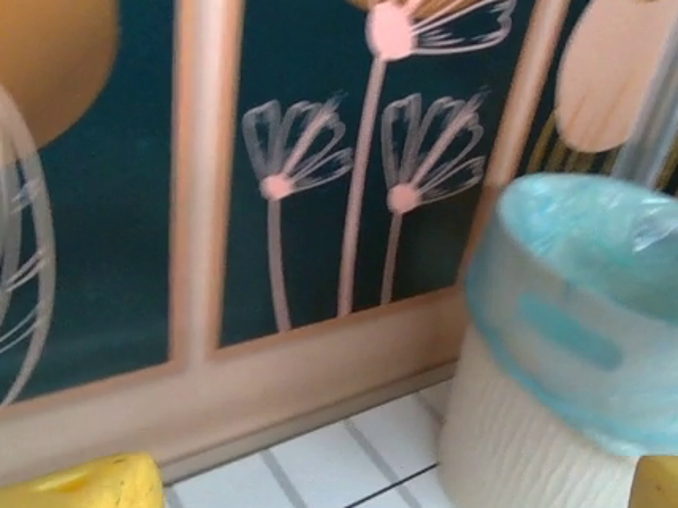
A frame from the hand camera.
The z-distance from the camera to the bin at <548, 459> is 493 millimetres.
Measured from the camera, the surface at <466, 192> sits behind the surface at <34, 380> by 171 millimetres.
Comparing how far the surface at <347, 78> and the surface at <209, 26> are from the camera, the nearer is the surface at <209, 26>.
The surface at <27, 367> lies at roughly 500 millimetres from the camera.
